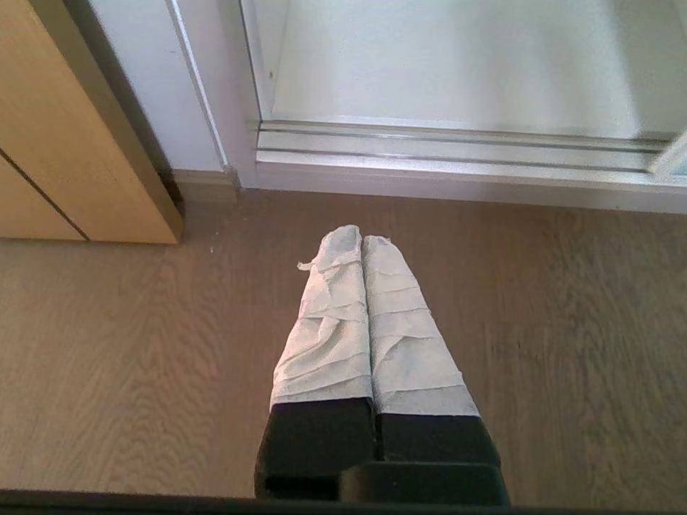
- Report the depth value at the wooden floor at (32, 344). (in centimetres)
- Around 71.9 cm
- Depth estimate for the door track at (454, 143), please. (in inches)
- Around 32.7 in
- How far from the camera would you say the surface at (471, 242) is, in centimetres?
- Around 83.0 cm
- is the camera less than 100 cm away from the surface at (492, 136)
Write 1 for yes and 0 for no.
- 1
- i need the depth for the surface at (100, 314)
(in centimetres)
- Around 74.3 cm
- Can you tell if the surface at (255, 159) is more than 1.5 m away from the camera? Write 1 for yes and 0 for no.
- 0
